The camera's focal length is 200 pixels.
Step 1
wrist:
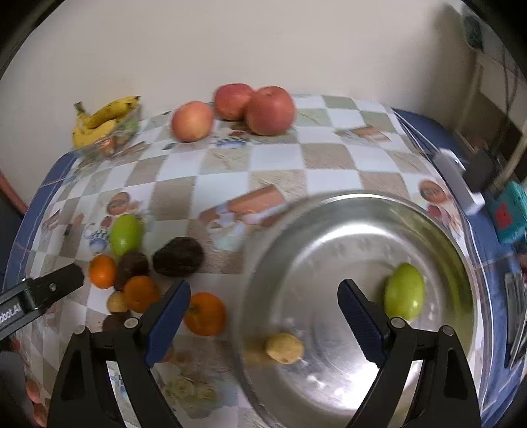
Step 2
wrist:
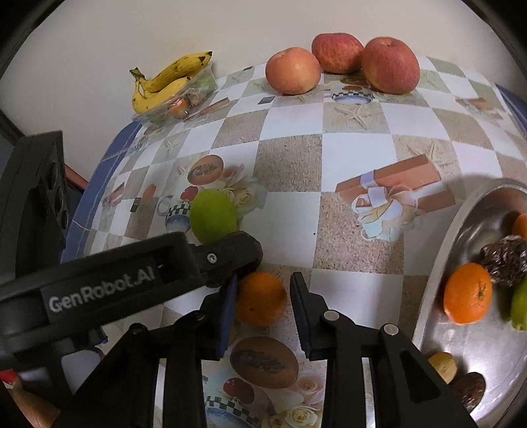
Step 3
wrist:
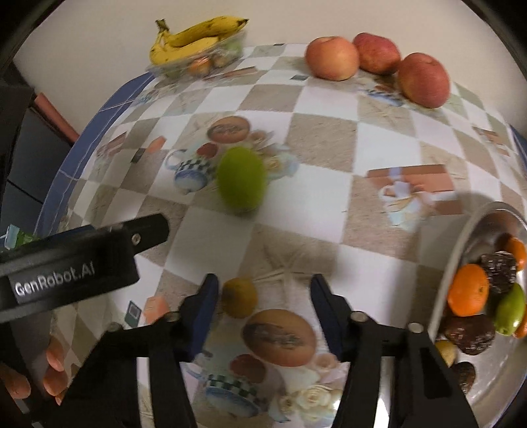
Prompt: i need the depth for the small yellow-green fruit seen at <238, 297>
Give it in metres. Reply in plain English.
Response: The depth is 0.132 meters.

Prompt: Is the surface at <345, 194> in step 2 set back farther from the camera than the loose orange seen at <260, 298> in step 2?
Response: yes

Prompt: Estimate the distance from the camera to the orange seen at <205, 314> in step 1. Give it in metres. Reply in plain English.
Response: 0.136 meters from the camera.

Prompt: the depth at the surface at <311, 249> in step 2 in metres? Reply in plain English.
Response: About 0.143 meters.

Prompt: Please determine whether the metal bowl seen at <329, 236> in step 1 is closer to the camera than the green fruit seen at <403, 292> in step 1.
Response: no

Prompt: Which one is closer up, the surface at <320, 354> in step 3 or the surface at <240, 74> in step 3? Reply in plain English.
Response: The closer one is the surface at <320, 354> in step 3.

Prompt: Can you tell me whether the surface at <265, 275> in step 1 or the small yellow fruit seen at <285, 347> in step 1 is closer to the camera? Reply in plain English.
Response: The small yellow fruit seen at <285, 347> in step 1 is closer to the camera.

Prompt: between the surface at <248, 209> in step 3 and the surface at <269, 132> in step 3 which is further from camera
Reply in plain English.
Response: the surface at <269, 132> in step 3

